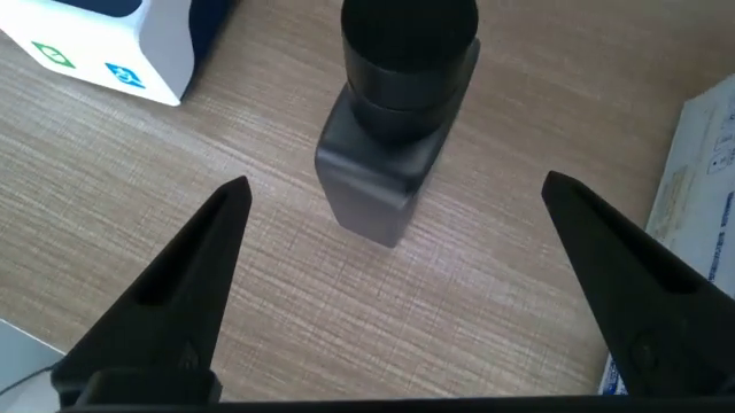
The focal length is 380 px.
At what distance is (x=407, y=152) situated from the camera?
0.107 m

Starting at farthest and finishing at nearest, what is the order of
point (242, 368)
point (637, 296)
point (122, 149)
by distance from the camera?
point (122, 149), point (242, 368), point (637, 296)

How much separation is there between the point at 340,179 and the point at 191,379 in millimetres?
68

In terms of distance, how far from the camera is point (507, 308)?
7.78 inches

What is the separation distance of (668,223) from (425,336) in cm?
13.4

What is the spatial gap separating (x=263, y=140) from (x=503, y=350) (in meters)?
0.177

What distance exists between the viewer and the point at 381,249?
206mm

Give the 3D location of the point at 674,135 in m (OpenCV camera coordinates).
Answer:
(0.180, -0.041, 0.218)

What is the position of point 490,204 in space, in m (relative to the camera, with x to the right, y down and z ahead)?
(0.070, 0.000, 0.212)

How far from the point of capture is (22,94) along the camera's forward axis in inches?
9.24

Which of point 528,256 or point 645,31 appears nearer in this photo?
point 528,256

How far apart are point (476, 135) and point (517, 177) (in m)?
0.034

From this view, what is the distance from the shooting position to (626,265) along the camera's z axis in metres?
0.081

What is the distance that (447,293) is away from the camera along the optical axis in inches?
7.88

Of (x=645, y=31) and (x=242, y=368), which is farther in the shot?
(x=645, y=31)

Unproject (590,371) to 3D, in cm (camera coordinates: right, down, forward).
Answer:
(11.4, 8.5, 18.9)

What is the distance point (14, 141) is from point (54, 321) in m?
0.116

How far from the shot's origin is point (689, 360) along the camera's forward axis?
2.58 inches

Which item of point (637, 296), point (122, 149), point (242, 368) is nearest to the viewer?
point (637, 296)

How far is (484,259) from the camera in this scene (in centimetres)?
20.4

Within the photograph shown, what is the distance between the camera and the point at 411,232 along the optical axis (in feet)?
0.683

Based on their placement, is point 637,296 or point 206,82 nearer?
point 637,296
